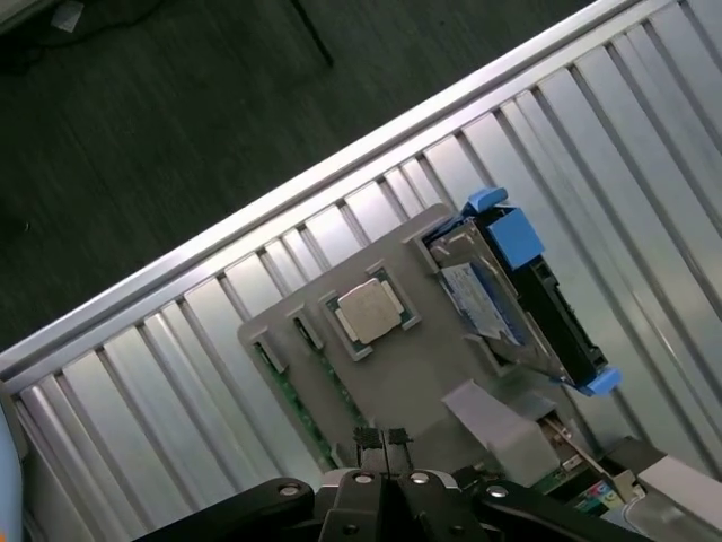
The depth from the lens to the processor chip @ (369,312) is 36.0 cm.
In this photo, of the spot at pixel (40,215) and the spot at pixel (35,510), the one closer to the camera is the spot at pixel (35,510).
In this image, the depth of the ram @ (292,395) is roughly 35.6 cm.
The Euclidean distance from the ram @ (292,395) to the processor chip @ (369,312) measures 9.1 cm.
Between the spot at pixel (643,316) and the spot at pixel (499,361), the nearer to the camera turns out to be the spot at pixel (499,361).
